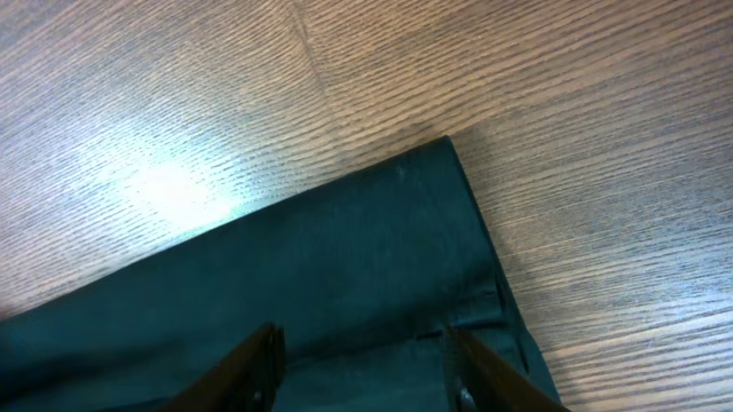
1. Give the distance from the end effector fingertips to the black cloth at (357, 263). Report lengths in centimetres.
10.0
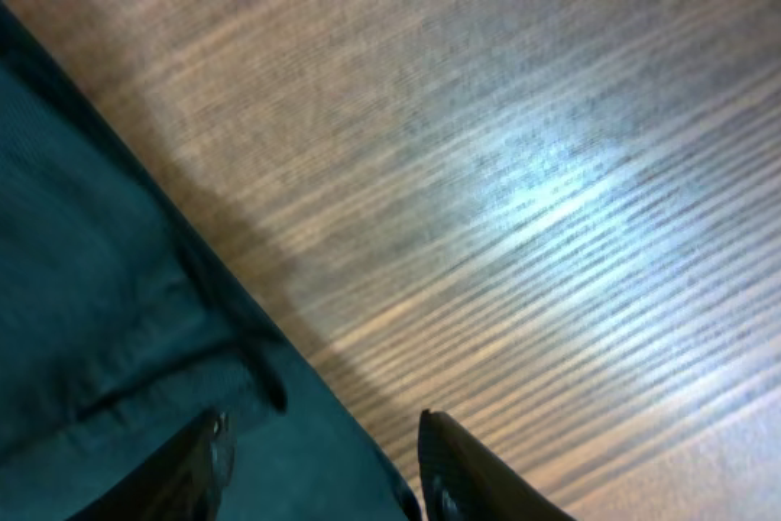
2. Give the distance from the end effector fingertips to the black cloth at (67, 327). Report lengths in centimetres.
7.8
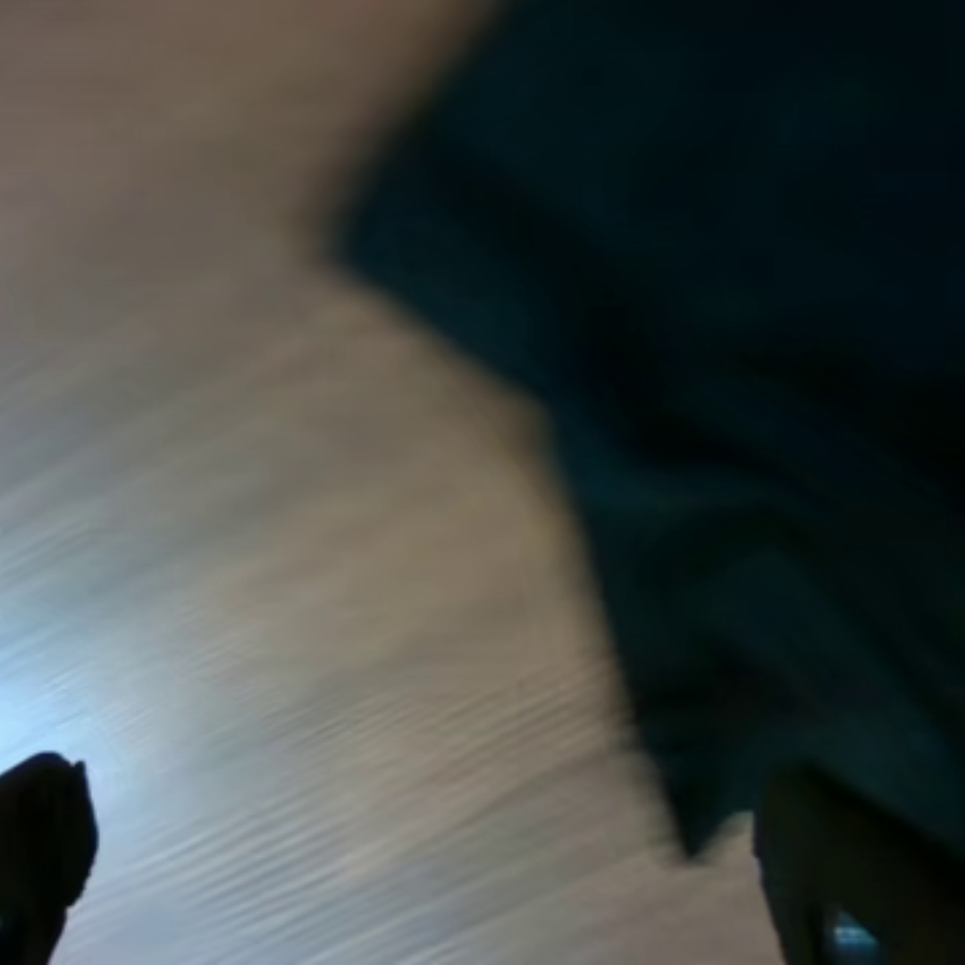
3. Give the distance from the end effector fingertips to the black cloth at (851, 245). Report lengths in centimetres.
19.7
